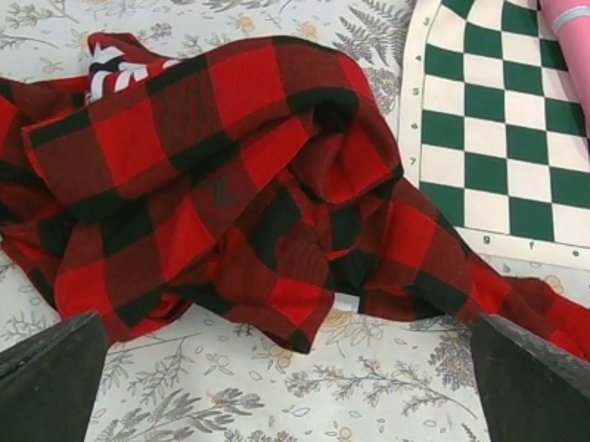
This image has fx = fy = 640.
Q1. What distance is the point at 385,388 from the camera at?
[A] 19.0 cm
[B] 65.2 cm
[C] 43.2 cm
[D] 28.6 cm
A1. [C]

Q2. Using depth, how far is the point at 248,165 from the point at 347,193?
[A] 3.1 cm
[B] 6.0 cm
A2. [B]

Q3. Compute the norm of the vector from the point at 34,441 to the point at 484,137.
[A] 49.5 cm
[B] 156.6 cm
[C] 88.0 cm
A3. [A]

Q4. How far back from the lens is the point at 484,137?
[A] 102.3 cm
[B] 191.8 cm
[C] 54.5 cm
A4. [C]

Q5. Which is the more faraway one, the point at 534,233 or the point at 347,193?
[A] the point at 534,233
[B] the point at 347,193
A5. [A]

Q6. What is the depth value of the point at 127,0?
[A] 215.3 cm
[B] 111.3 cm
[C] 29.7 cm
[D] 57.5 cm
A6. [D]

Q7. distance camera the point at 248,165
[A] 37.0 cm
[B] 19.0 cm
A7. [A]

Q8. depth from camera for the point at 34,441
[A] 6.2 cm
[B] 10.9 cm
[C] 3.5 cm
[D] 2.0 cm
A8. [B]

